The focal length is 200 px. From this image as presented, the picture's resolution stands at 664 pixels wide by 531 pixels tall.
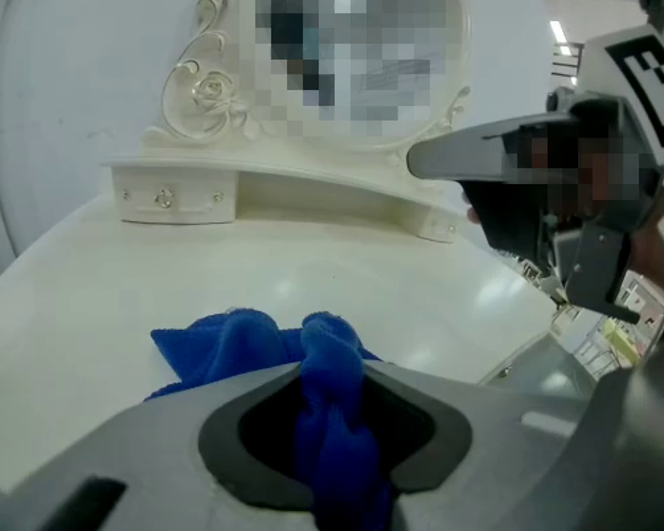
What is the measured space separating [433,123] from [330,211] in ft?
1.104

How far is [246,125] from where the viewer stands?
286mm

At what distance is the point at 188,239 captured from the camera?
0.214m

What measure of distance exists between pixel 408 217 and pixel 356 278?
0.306 m

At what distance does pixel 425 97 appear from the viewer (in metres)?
0.370

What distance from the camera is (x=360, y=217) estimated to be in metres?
0.447

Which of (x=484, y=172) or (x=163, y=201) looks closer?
(x=484, y=172)

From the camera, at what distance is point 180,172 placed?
19.5 centimetres

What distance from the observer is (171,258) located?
17.8cm

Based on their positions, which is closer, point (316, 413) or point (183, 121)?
point (316, 413)

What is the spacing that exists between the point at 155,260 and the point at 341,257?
223 millimetres

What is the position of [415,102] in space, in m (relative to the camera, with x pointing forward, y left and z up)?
(0.372, -0.197, 0.383)

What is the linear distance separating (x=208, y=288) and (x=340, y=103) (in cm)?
40.2

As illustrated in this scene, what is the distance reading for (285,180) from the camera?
0.358 meters

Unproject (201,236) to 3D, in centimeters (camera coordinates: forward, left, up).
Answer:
(22.6, 16.6, 3.7)

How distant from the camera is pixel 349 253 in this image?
0.285 metres

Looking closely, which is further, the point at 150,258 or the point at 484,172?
the point at 150,258

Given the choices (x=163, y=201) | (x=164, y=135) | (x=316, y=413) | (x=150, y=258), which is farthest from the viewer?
(x=164, y=135)

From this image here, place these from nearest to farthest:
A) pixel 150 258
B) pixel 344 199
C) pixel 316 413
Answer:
pixel 316 413 < pixel 150 258 < pixel 344 199

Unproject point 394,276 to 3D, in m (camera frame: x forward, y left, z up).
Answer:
(0.262, -0.085, -0.014)

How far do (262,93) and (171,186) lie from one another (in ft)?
0.715

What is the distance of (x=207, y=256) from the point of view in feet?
0.651

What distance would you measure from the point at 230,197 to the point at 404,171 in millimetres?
402
